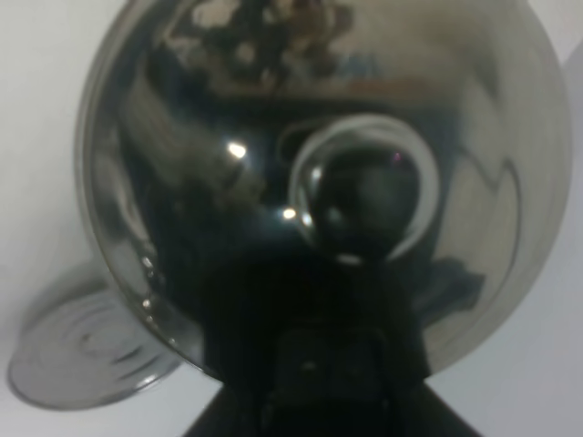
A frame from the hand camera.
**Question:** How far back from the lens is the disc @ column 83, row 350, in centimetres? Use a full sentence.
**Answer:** The disc @ column 83, row 350 sits 26.8 cm from the camera.

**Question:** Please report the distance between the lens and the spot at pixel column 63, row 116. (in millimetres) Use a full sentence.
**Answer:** The estimated depth of the spot at pixel column 63, row 116 from the camera is 193 mm.

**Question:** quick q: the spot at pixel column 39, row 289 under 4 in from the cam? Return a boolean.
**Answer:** False

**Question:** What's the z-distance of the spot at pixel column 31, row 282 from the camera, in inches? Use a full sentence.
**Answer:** From the lens, the spot at pixel column 31, row 282 is about 9.2 in away.

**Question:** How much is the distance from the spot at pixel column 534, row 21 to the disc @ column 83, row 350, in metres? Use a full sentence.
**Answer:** The real-world distance between the spot at pixel column 534, row 21 and the disc @ column 83, row 350 is approximately 0.268 m.

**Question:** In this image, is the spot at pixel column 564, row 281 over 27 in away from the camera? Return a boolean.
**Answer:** False

